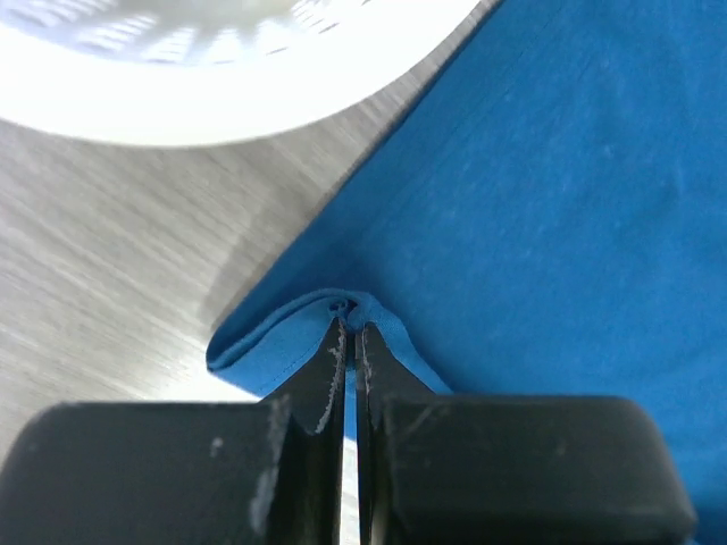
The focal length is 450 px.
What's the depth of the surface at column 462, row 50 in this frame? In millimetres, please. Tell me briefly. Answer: 169 mm from the camera.
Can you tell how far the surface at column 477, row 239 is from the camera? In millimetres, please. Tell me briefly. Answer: Approximately 204 mm.
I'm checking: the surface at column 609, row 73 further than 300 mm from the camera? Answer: no
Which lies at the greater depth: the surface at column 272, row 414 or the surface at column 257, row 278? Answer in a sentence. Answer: The surface at column 257, row 278 is deeper.
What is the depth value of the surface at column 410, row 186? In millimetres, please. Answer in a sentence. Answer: The depth is 186 mm.
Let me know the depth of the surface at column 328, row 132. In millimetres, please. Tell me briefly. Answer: Estimated at 170 mm.
